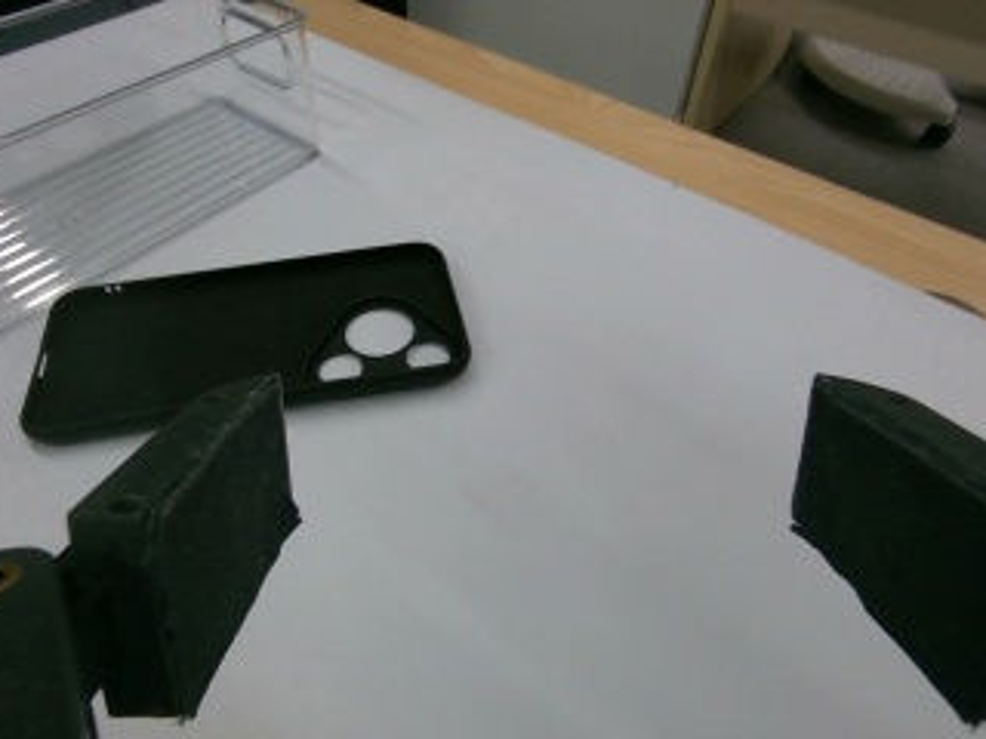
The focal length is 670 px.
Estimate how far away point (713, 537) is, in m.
0.23
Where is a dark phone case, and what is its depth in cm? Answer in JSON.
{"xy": [149, 340], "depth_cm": 27.5}
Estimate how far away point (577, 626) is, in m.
0.20
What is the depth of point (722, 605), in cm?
21.0
